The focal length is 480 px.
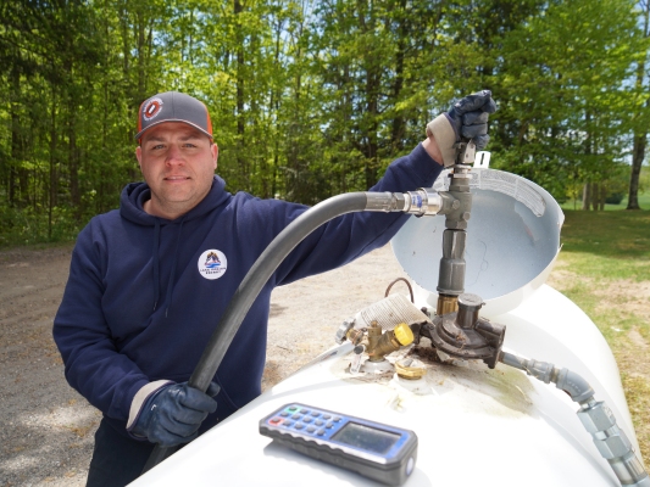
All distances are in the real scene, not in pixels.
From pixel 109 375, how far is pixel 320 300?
525 centimetres

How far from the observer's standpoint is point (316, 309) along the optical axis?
242 inches

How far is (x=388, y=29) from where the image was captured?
1738 centimetres

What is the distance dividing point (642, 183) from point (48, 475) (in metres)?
51.8

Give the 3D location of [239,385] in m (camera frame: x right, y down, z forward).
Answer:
(-0.31, 0.52, 1.74)

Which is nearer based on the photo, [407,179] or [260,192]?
[407,179]

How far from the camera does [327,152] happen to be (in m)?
17.5

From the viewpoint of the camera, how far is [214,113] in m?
17.0

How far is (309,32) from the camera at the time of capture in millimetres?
17216

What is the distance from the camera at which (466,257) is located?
199 cm

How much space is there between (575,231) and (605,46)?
17.2 feet

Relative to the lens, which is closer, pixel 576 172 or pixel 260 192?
pixel 576 172

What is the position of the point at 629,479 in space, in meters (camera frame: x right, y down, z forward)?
(0.73, 0.57, 1.15)

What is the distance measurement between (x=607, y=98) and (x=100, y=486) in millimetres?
15489

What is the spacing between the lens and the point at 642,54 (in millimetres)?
13168

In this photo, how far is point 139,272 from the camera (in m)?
1.69

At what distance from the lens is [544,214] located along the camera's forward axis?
176 cm

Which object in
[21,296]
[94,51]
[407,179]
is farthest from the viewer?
[94,51]

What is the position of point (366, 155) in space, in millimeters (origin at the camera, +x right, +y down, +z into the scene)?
(1589, -3395, 18261)

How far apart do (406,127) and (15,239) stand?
12577 mm

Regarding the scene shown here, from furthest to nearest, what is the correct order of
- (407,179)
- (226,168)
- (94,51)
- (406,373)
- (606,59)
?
(226,168) > (606,59) > (94,51) > (407,179) > (406,373)

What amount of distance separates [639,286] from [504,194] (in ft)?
21.5

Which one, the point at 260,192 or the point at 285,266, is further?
the point at 260,192
